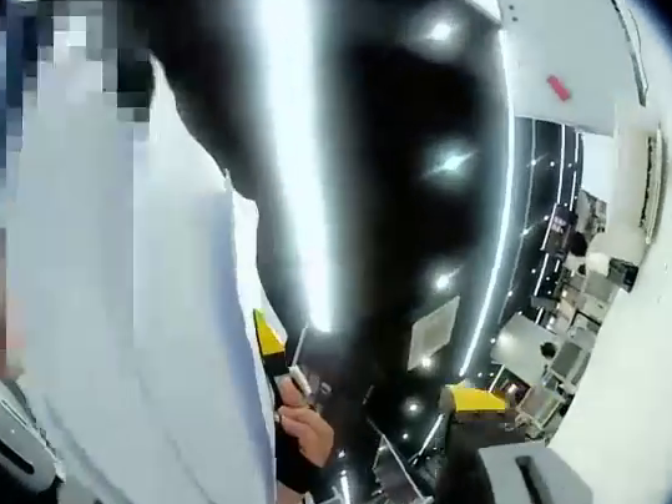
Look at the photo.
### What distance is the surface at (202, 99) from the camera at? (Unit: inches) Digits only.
64.1

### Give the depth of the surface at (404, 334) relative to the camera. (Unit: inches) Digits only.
124.0

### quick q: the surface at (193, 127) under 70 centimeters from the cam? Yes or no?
no

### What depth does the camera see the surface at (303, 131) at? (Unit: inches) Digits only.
62.3

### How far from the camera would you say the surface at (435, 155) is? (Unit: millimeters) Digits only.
2820

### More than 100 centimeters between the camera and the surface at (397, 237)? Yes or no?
yes

